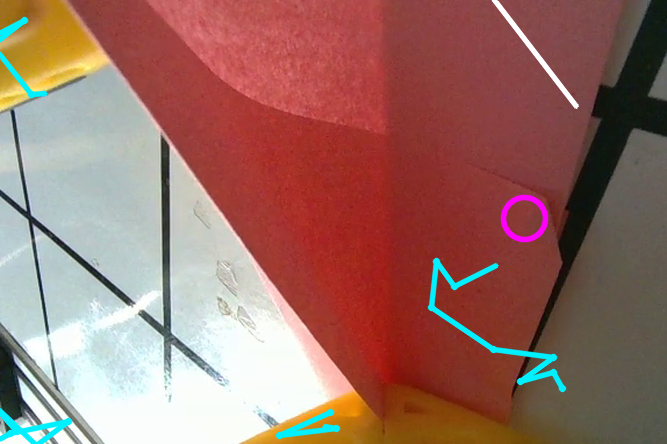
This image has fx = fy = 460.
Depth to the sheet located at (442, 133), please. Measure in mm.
71
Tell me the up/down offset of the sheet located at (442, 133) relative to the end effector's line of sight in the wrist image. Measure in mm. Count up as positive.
+56
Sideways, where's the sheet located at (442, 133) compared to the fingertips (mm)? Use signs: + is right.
+9
